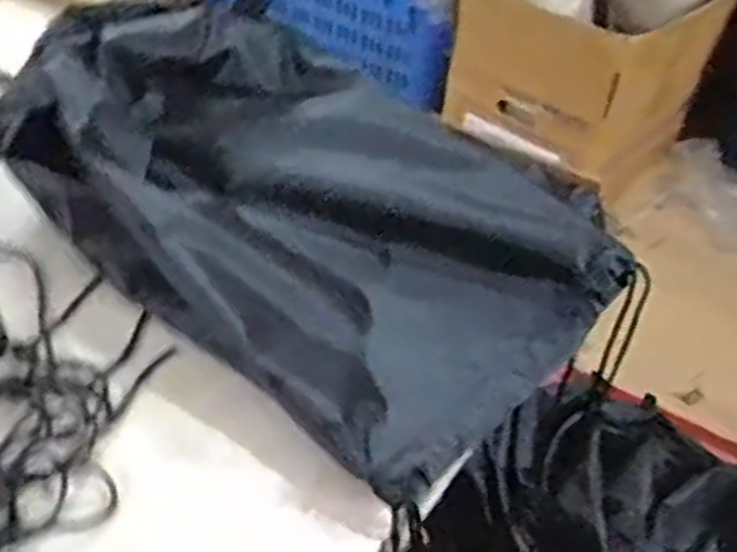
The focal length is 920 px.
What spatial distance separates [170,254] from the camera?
57.9 cm

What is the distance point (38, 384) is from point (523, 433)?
0.503 metres

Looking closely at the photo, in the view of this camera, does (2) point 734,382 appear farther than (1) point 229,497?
Yes

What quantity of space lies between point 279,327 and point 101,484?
0.138m

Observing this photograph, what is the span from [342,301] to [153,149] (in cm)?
20.4

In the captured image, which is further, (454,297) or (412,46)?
(412,46)

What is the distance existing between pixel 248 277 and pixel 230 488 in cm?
13.4

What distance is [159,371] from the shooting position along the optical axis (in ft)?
1.925

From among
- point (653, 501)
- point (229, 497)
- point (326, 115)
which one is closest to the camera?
point (229, 497)

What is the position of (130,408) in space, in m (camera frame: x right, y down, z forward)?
(-0.147, 0.082, 0.567)

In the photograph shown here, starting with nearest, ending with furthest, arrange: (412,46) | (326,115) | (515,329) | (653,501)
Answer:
1. (515,329)
2. (326,115)
3. (653,501)
4. (412,46)

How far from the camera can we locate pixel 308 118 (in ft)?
2.292

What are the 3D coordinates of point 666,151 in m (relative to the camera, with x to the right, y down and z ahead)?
(0.551, -0.230, 1.694)

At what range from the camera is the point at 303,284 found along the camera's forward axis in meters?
0.610

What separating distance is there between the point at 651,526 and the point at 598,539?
0.064m

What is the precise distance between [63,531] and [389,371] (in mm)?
212

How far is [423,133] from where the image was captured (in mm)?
670

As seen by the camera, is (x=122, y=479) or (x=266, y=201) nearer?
(x=122, y=479)

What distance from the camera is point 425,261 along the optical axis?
63.7 centimetres

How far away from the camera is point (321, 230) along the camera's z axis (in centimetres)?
65.1

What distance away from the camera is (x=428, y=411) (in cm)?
56.4

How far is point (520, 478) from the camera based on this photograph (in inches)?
35.14

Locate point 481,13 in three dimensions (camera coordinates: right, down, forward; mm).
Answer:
(183, -422, 1494)
